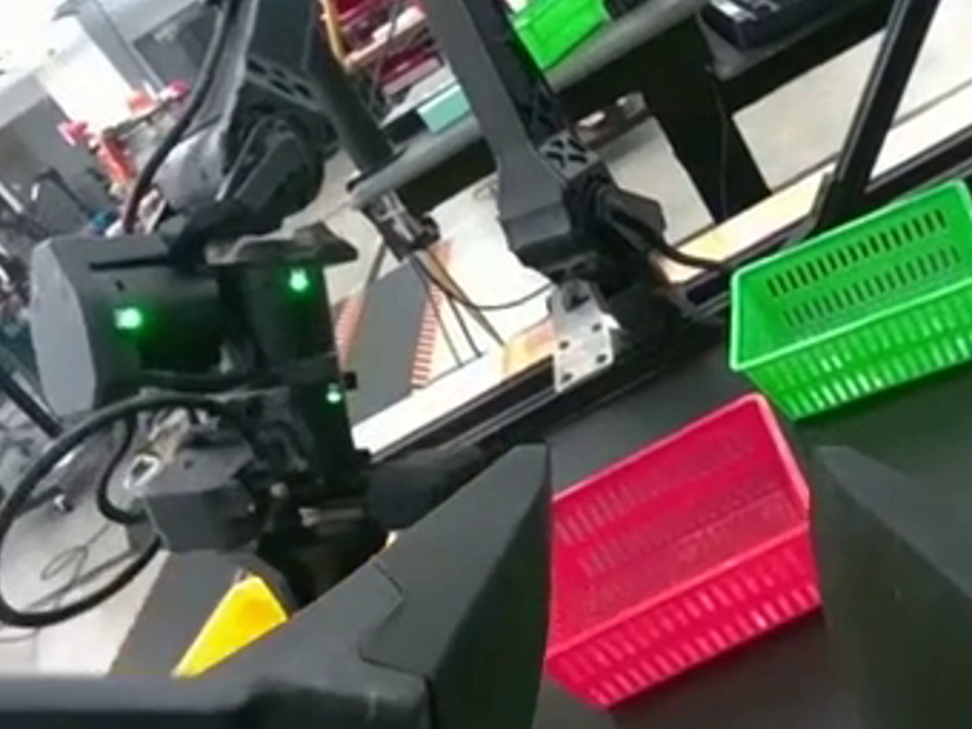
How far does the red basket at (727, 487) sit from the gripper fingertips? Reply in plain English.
It's 0.419 m.
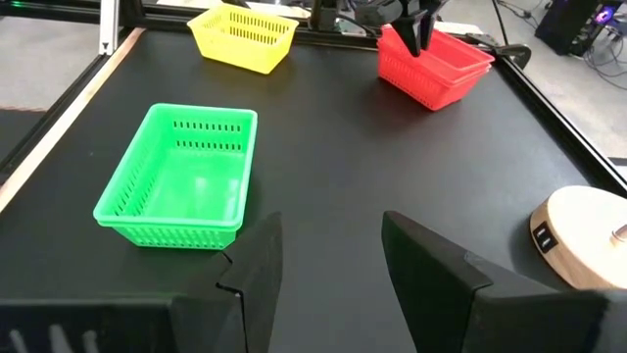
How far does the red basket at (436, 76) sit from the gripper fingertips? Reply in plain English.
It's 0.424 m.
